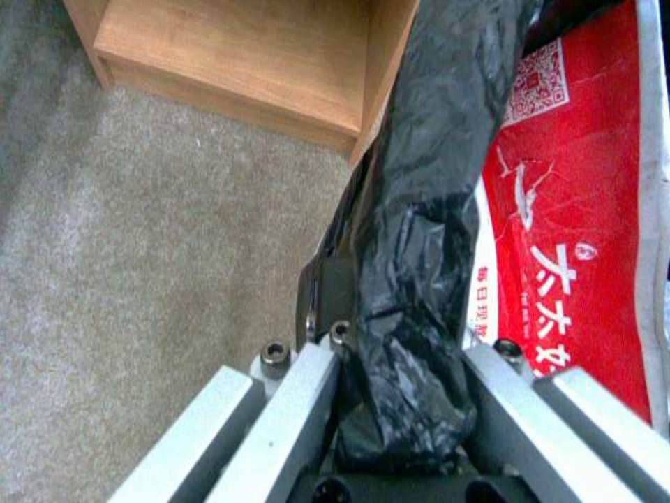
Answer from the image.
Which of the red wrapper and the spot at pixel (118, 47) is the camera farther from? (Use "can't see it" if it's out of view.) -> spot at pixel (118, 47)
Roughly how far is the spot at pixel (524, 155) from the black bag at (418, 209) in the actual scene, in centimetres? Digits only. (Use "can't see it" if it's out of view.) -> 12.9
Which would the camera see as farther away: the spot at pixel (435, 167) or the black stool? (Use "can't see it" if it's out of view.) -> can't see it
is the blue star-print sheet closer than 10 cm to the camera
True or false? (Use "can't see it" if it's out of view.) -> can't see it
